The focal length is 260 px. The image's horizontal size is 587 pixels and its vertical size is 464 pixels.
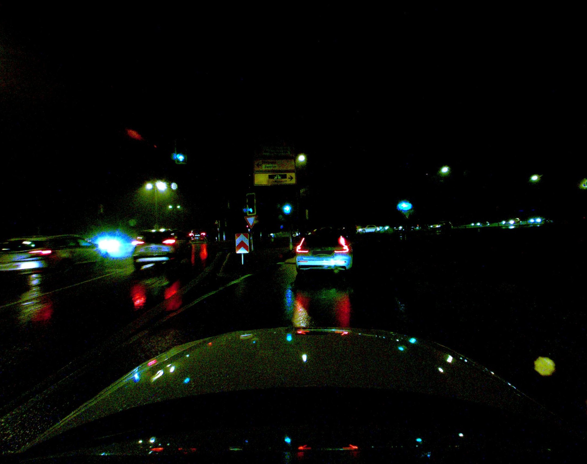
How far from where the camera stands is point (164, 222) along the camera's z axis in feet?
33.2

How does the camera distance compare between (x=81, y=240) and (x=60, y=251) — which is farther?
(x=81, y=240)

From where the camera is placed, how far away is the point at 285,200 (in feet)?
124

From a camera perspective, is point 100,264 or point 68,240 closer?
point 68,240

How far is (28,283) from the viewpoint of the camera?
8053 mm

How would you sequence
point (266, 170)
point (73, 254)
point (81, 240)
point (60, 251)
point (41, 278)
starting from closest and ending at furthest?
point (41, 278), point (60, 251), point (73, 254), point (81, 240), point (266, 170)

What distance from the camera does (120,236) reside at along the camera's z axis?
11890mm

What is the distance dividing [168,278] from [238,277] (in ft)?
10.9

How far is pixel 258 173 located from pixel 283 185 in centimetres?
285

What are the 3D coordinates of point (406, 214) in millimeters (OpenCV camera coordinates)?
(7480, -1112, 17188)

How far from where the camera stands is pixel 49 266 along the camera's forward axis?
8.51 m

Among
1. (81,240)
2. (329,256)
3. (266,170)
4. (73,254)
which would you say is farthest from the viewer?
(266,170)

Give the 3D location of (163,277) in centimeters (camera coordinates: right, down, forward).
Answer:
(-461, 159, 959)

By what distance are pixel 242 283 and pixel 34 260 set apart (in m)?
6.40

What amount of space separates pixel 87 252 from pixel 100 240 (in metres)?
1.24

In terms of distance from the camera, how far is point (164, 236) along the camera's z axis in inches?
395

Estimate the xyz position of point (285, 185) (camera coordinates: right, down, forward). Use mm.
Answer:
(-519, -3097, 17718)

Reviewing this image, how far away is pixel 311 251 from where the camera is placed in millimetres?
7741

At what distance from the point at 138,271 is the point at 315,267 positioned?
275 inches

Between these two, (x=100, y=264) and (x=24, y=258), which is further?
(x=100, y=264)

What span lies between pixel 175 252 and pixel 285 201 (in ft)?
92.5

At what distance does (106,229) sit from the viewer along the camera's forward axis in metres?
10.8

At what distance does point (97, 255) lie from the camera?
36.8 ft
